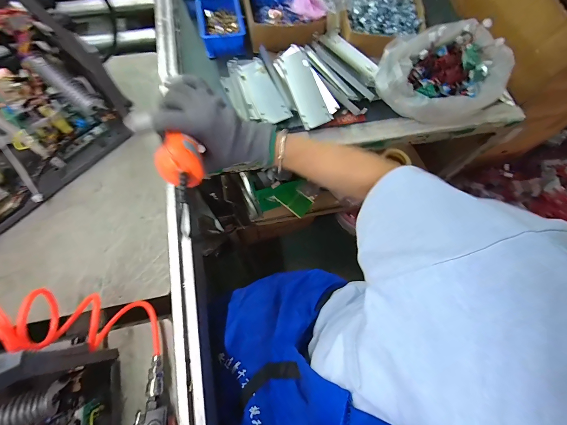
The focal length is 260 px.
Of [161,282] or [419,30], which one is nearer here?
[161,282]

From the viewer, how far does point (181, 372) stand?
16.55 inches

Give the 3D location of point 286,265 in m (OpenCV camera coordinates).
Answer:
(0.015, 0.252, 1.238)

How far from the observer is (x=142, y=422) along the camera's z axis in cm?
36.5

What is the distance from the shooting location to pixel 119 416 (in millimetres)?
395

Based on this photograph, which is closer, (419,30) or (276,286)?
(276,286)

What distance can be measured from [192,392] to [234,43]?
71.3 centimetres

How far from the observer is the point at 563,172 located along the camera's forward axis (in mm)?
1046

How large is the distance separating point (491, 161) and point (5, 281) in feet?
5.000

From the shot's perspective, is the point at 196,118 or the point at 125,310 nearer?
the point at 196,118

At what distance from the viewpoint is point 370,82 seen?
57.1cm

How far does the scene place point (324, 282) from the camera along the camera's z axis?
500 millimetres

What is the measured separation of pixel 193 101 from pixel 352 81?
41.0 cm

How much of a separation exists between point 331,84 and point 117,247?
1.789 ft

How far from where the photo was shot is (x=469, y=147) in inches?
28.88

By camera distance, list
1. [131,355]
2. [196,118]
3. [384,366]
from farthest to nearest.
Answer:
1. [131,355]
2. [196,118]
3. [384,366]

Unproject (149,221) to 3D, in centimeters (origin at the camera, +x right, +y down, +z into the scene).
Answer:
(-26.4, 1.7, 51.3)

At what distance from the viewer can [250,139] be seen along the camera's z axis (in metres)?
0.348

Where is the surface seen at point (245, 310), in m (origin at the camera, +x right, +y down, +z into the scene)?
(-0.077, 0.199, 0.531)

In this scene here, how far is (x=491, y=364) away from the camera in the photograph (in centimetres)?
12.9

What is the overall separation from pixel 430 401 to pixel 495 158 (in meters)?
1.243

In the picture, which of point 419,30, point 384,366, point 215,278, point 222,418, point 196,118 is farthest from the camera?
point 215,278

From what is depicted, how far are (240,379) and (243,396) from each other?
32 mm
